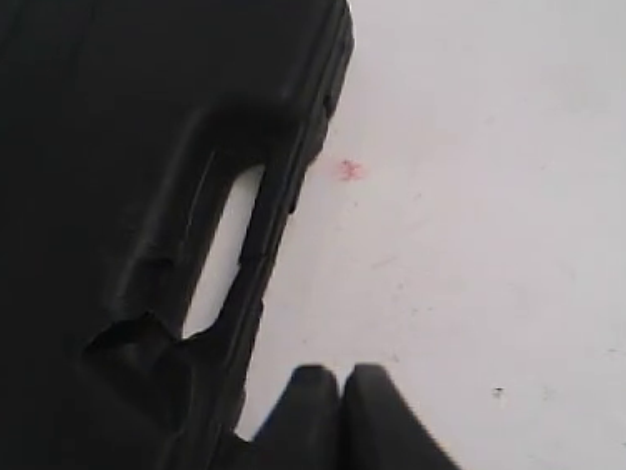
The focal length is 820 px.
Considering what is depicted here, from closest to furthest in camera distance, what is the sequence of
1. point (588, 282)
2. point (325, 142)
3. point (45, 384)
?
point (45, 384), point (588, 282), point (325, 142)

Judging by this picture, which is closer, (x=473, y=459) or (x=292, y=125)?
(x=473, y=459)

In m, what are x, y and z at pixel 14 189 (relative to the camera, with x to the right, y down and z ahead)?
(-0.130, -0.020, 0.362)

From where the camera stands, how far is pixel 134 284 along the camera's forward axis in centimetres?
33.7

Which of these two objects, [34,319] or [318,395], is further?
[34,319]

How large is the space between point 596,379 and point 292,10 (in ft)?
0.69

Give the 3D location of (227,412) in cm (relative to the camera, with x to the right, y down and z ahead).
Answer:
(-3.5, 7.3, 33.7)

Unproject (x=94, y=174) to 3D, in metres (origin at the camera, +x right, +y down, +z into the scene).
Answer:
(-0.095, -0.026, 0.358)

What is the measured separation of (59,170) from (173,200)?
0.175 feet

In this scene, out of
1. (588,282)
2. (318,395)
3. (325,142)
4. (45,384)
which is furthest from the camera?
(325,142)

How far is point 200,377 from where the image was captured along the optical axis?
0.33 metres

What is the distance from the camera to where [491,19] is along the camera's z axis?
0.42m

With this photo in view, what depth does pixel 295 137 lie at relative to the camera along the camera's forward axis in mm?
368

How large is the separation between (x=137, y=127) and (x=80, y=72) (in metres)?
0.04

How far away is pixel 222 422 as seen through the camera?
33.4 centimetres

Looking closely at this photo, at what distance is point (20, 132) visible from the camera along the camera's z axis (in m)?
0.37

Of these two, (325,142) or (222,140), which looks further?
(325,142)

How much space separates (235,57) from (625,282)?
0.20m

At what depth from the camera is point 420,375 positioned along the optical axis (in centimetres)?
35.5

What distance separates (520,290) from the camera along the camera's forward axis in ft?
1.18

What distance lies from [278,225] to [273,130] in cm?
4.4

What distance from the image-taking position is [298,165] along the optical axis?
369 mm

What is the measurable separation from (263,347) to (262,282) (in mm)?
38
